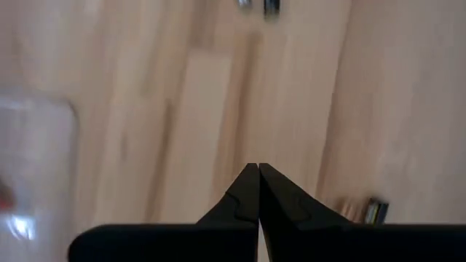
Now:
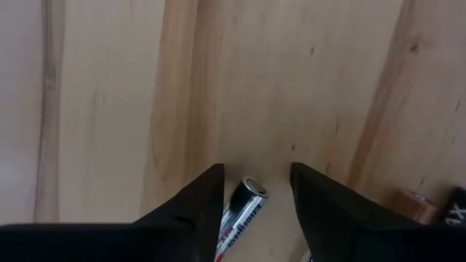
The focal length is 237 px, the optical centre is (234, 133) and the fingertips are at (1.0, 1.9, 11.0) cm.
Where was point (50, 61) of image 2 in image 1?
[168, 135]
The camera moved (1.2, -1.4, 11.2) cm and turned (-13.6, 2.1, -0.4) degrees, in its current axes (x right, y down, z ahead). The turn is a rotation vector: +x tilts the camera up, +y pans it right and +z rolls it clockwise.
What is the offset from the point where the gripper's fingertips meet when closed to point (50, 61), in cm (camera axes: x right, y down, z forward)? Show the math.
Match in image 1: (168, 135)
Lens distortion: small
Corrected for the turn = (168, 135) rotated by (13.6, -2.1, 0.4) degrees = (157, 77)
Parallax in x = 157 - 50 = 107 px
Pixels from centre = 157 - 234 = -77 px
Depth = (focal length * move right - pixels from centre * move ahead) / parallax = (237 * 1.2 - (-77) * 11.2) / 107 = (284.4 - (-862.4)) / 107 = 1146.8 / 107 = 10.7 cm
Right of the camera = (x - centre x) * depth / focal length = (50 - 234) * 10.7 / 237 = -8.3 cm
Down from the camera = (y - centre y) * depth / focal length = (61 - 133) * 10.7 / 237 = -3.3 cm
Offset = (right, down, depth) - fingertips = (-8.3, -3.3, 10.7) - (1.0, 1.9, 11.0) = (-9.3, -5.2, -0.3) cm
Between the fingers? no
